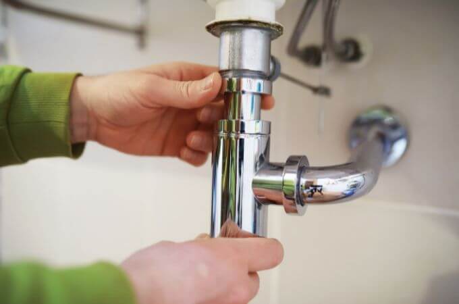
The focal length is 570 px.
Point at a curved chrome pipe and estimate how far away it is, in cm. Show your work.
Position in the image: (335, 180)
Edges: (260, 203), (407, 131)
Size in pixels = √((407 - 260)² + (203 - 131)²) = 164 px
Actual size ≈ 15.5 cm
Distance from the camera = focal length × actual size / size in pixels = 570 × 15.5 / 164 = 53.9 cm
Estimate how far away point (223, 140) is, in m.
0.548
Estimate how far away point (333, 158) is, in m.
0.728
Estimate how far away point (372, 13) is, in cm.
69.0
